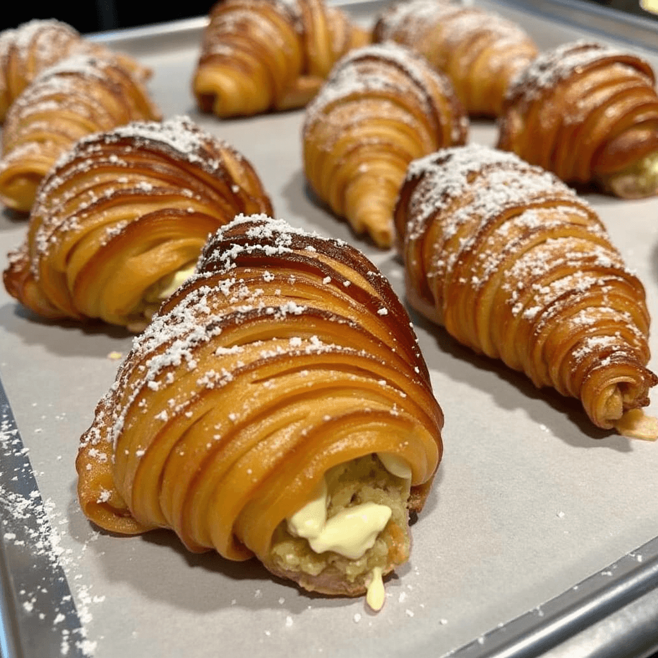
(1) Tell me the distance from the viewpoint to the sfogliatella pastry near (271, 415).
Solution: 27.8 cm
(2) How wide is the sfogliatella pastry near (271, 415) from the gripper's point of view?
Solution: 8.0 cm
